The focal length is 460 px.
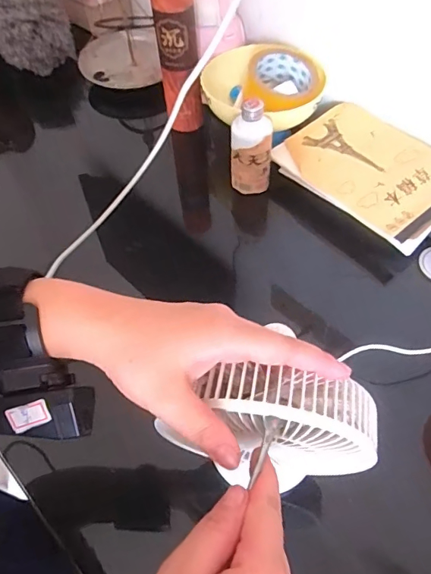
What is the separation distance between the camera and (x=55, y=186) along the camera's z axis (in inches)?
43.15

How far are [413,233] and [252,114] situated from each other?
0.240 metres

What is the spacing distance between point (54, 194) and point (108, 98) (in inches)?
14.98

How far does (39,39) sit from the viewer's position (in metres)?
0.821

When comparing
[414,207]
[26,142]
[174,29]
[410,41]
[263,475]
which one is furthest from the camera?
[26,142]

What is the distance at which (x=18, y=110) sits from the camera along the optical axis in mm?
947

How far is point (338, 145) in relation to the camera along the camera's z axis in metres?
0.629

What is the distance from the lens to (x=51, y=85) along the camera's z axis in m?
0.912

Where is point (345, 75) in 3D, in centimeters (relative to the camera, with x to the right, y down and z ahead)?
(23.3, -37.6, 83.2)

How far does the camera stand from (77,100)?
3.090 ft

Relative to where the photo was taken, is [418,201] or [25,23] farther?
[25,23]

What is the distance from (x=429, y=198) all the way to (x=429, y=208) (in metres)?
0.016

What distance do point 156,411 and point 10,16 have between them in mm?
810

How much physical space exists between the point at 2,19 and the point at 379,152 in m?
0.652

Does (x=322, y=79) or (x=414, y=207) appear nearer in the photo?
(x=414, y=207)

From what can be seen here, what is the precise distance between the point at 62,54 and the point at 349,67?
20.55 inches

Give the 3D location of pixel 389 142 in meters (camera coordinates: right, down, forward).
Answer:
(0.234, -0.193, 0.619)

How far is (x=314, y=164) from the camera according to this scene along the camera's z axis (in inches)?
24.00

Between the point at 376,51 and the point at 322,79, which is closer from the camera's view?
the point at 322,79

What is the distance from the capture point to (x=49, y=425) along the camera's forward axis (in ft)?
0.851

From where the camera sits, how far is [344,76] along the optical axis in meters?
0.834

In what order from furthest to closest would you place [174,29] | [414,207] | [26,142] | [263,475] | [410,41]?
[26,142] > [410,41] > [174,29] > [414,207] > [263,475]

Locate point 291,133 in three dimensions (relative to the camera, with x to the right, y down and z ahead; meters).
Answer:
(0.107, -0.214, 0.650)
